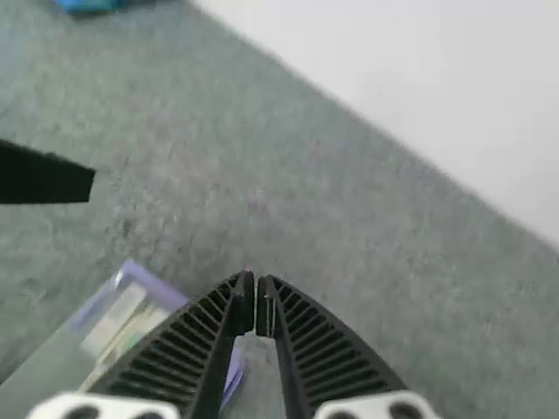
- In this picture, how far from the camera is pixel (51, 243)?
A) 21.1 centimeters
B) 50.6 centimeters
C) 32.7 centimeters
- C
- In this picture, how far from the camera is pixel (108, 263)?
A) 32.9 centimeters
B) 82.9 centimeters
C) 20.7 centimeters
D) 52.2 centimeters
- A
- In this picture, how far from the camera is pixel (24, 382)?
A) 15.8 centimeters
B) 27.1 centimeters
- B
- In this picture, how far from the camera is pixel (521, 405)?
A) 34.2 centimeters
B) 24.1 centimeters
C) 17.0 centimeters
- A
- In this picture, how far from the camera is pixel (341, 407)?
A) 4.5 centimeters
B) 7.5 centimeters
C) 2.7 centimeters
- B
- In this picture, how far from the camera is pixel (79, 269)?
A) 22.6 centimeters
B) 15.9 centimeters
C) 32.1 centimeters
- C
